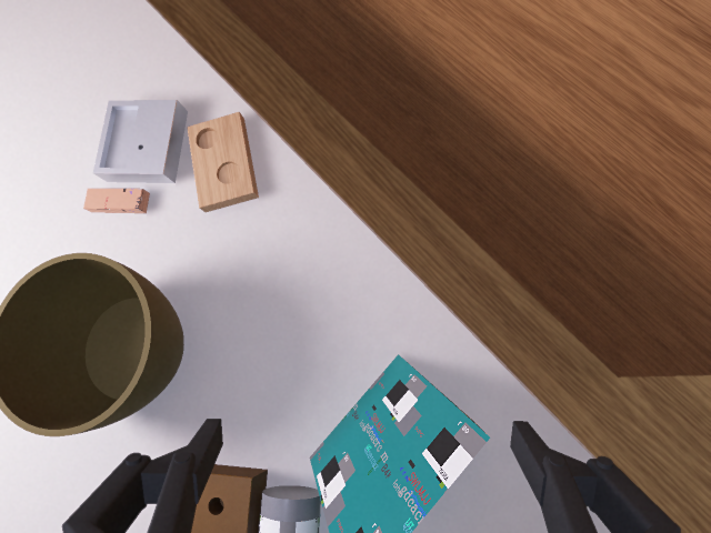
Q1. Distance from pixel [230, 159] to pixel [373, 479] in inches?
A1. 12.3

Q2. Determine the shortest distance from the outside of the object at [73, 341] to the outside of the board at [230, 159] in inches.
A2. 3.2

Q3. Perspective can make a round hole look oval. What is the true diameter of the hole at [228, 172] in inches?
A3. 0.9

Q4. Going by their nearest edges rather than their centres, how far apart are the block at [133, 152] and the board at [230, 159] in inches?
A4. 0.4

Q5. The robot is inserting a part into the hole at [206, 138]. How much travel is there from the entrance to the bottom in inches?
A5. 0.2

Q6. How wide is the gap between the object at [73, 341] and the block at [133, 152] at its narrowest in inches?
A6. 4.0

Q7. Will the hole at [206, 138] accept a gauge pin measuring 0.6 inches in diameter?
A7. Yep

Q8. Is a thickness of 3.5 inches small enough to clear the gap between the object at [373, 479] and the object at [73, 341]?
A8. Yep

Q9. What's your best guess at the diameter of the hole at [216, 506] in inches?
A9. 0.5

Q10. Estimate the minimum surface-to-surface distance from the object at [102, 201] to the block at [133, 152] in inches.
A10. 0.4

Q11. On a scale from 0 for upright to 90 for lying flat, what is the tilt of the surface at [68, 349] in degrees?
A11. 20

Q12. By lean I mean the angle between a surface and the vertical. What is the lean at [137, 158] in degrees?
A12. 90

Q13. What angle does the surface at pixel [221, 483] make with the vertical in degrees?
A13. 90

